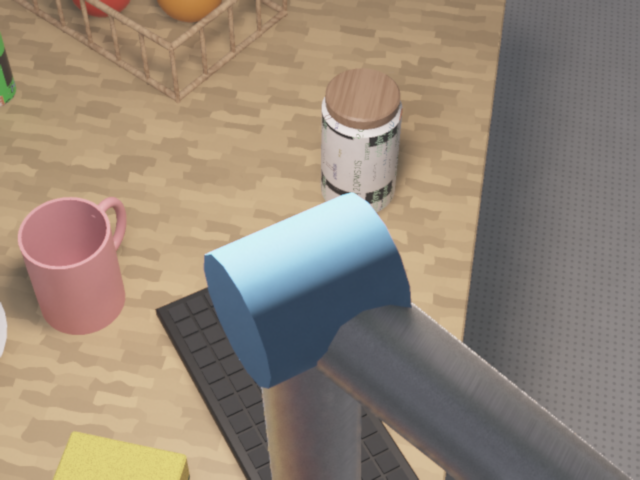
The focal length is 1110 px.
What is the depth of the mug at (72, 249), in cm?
106.9
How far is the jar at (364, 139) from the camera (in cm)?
109.6
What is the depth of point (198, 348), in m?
1.03
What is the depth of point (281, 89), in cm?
126.3
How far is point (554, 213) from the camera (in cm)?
195.9
